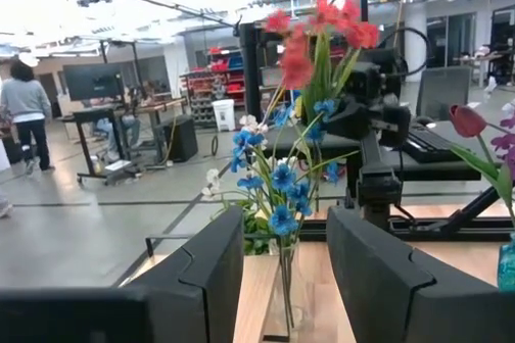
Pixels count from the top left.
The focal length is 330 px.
How far forward is the dark red bloom seen at (x=470, y=124), measured from the fingertips along where the gripper points, in inches? Leave out the unit.
12.4
Is the dark red bloom seen at (x=470, y=124) sitting left or right of the fingertips?
right
